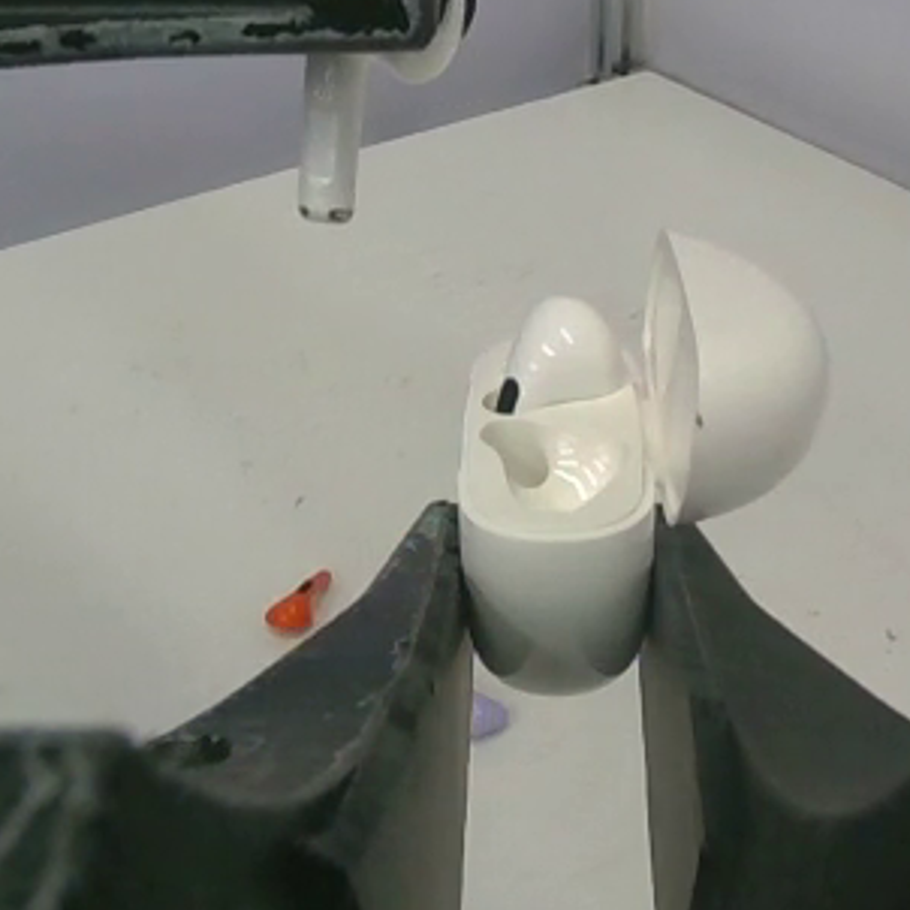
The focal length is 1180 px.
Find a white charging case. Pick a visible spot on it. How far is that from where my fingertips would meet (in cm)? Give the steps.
Where the fingertips would meet: at (562, 533), depth ~ 14.9 cm
White charging case: at (564, 483), depth ~ 12.4 cm
Ahead = object depth - fingertip depth = 12.4 - 14.9 = -2.5 cm
Right of the fingertips ~ 0.0 cm
Down from the fingertips ~ -0.8 cm
Total distance = sqrt(ahead**2 + right**2 + down**2) = sqrt((-2.5)**2 + 0.0**2 + (-0.8)**2) = 2.6 cm
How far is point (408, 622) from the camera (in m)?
0.10
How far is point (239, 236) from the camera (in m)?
0.66
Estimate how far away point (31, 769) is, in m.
0.03
